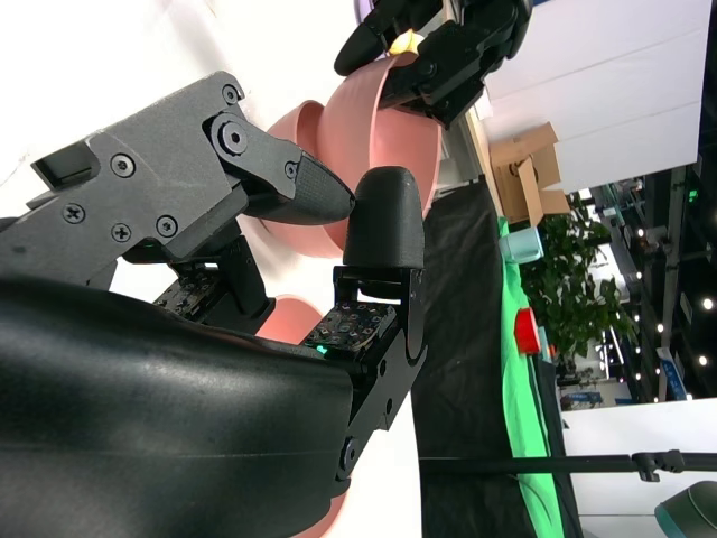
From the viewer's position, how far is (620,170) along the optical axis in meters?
2.20

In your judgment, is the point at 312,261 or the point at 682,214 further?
the point at 682,214

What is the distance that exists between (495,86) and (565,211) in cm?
69.6

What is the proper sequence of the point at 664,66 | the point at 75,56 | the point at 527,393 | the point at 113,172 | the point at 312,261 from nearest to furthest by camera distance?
the point at 113,172
the point at 75,56
the point at 312,261
the point at 527,393
the point at 664,66

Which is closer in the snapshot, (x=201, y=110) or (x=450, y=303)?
(x=201, y=110)

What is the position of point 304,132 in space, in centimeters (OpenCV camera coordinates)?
(-4.1, -10.0, 31.7)

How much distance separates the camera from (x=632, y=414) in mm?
1584

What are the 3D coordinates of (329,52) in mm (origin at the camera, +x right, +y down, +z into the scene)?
(-42, -295, 590)

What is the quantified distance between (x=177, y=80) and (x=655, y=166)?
2.48 metres

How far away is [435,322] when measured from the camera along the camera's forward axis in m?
0.98

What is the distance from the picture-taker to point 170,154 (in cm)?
7.5

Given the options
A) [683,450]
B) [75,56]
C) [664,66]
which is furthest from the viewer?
[664,66]

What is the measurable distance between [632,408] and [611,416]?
80 millimetres

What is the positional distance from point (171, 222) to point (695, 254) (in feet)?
16.32

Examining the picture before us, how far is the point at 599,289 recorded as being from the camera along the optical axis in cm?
349.1

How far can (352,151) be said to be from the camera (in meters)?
0.27

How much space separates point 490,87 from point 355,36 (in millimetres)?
1952

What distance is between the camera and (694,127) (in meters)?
2.00

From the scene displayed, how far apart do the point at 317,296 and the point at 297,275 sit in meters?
0.03

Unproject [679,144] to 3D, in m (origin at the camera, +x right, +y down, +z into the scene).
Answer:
(1.506, -0.604, 2.065)

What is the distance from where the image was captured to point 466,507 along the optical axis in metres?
0.73

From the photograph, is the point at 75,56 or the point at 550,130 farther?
the point at 550,130

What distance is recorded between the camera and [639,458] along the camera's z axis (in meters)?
0.57
